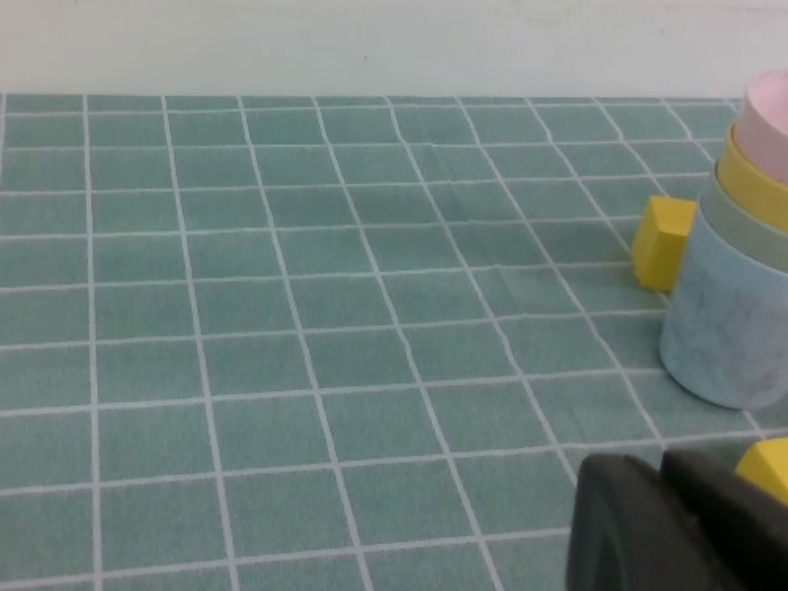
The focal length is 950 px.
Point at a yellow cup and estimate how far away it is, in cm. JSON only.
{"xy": [744, 183], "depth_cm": 37.3}
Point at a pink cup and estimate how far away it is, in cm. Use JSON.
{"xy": [762, 124], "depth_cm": 36.2}
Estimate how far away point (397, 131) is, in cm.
60.4
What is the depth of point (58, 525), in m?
0.354
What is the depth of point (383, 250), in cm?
50.5
